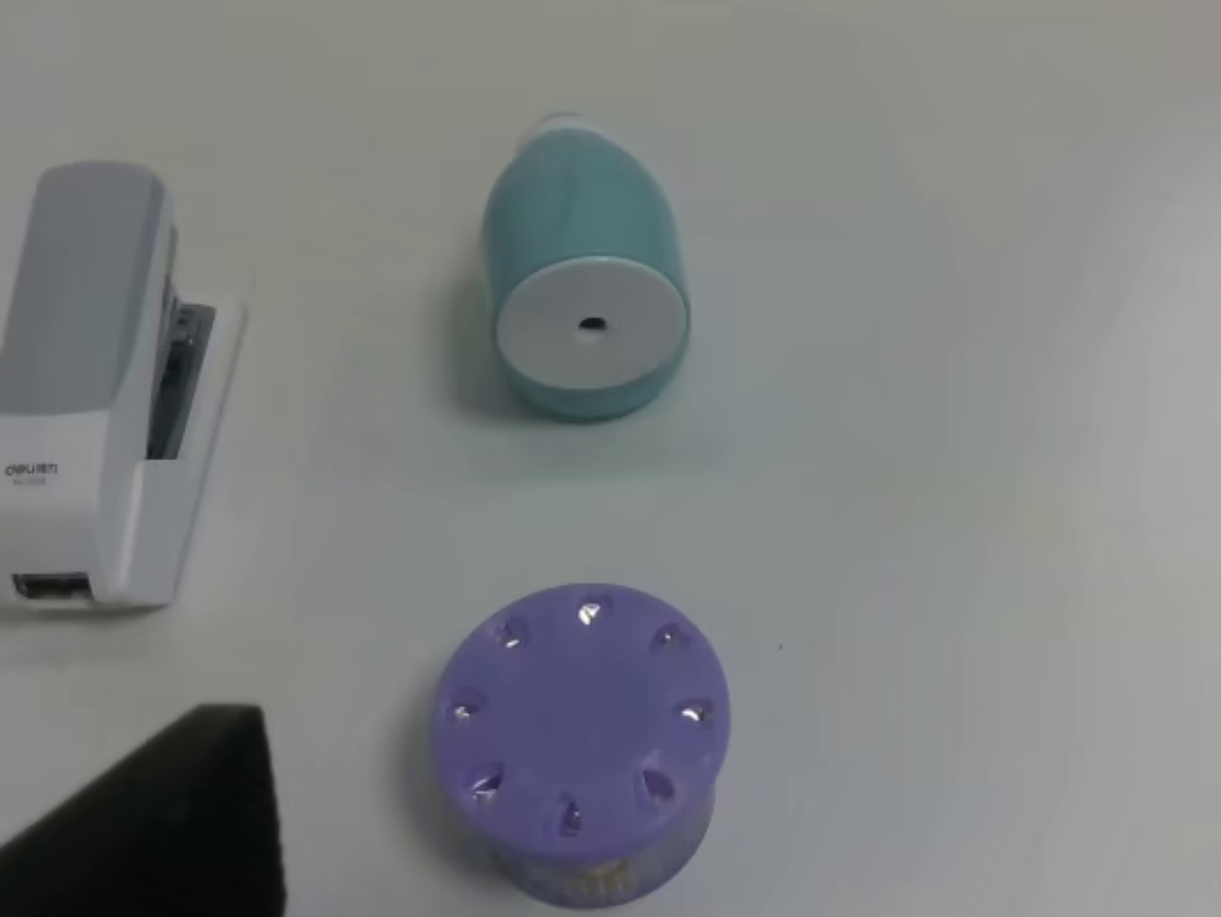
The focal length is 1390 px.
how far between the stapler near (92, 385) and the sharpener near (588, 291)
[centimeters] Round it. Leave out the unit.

15

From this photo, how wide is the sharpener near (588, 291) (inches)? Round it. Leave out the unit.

2

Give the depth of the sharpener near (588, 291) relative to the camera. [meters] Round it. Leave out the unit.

0.41

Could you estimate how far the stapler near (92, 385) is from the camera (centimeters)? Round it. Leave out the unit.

41

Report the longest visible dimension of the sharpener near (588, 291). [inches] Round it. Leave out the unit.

4

